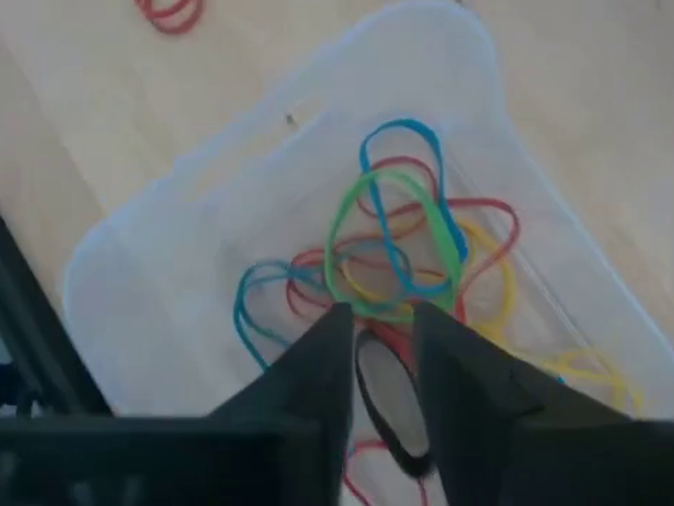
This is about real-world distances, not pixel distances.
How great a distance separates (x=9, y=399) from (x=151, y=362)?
2.80 inches

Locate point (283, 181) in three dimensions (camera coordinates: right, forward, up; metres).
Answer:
(-0.023, 0.200, 0.031)

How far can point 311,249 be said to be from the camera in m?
0.197

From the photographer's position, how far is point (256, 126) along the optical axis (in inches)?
7.90

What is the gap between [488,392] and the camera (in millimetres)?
65

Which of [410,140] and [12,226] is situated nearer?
[410,140]

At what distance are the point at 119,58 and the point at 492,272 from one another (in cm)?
19.0

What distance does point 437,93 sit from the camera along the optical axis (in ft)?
0.630

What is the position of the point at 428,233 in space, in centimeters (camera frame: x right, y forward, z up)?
(3.8, 19.0, 0.8)

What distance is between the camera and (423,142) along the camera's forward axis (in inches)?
7.55

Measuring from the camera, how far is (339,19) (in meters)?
0.196

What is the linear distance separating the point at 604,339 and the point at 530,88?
0.107m

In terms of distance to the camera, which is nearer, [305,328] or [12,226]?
[305,328]

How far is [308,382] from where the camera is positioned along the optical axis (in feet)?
0.219

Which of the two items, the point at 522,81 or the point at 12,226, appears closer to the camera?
the point at 522,81

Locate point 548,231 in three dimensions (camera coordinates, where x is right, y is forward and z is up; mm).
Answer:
(87, 188, 9)

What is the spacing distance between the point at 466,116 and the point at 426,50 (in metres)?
0.033

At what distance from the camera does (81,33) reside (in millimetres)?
208

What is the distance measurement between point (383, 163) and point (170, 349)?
0.126m

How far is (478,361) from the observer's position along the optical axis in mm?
75

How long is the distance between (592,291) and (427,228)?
72 mm
